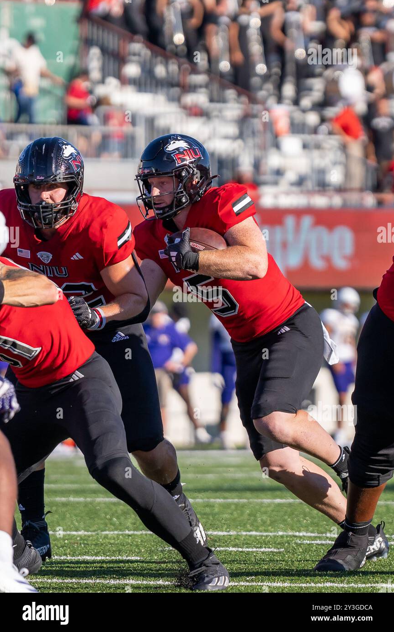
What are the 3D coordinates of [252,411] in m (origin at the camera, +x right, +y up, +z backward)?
(0.25, -0.42, -4.15)

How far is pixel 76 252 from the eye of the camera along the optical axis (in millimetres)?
4180

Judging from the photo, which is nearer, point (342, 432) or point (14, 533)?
point (14, 533)

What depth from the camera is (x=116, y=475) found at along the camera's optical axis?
3.39m

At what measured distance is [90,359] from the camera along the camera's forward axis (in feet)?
12.4

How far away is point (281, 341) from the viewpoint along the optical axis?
14.2ft

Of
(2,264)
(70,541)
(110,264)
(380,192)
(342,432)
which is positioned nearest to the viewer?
(2,264)

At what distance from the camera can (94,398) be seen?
3.62 metres

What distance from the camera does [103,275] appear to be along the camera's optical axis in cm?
416

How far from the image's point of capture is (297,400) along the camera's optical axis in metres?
4.18

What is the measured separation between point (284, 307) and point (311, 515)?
6.68 ft

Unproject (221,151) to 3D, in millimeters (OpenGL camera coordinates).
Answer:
(325, 2193, -12352)

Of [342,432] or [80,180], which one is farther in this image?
[342,432]

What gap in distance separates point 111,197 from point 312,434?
25.9ft

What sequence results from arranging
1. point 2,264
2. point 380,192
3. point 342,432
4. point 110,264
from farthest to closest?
point 380,192
point 342,432
point 110,264
point 2,264

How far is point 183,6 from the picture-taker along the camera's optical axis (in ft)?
48.0

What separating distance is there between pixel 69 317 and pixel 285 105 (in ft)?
37.1

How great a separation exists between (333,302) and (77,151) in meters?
8.80

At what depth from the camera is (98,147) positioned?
39.1 ft

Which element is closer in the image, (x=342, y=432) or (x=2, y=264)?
(x=2, y=264)

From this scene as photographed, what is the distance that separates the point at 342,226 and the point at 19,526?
23.9ft

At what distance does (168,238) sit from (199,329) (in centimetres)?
873

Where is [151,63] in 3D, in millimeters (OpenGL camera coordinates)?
(-672, 3697, -13595)
